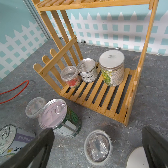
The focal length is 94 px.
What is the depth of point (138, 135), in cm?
28.1
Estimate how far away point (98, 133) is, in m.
0.25
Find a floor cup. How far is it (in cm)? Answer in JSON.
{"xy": [98, 146], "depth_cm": 23.2}
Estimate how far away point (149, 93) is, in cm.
34.9
